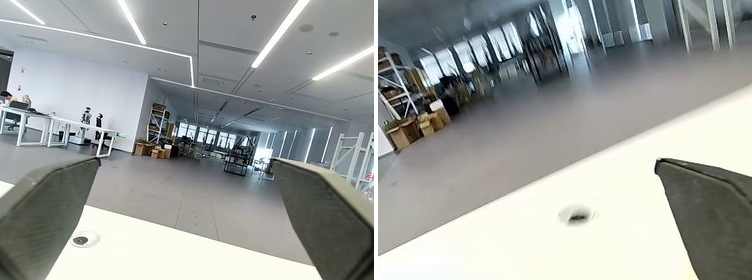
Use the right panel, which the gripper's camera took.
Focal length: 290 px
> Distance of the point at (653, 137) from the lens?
Roughly 57.7 centimetres.
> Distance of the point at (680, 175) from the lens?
Roughly 8.5 centimetres.
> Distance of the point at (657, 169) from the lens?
Roughly 9.8 centimetres.
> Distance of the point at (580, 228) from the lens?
Roughly 39.0 centimetres.
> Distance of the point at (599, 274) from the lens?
Roughly 31.1 centimetres.
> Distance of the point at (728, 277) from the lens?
Roughly 6.7 centimetres.
